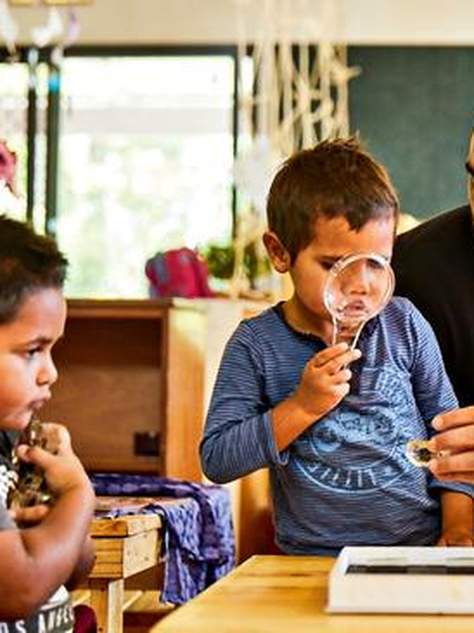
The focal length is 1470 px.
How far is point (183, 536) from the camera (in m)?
2.758
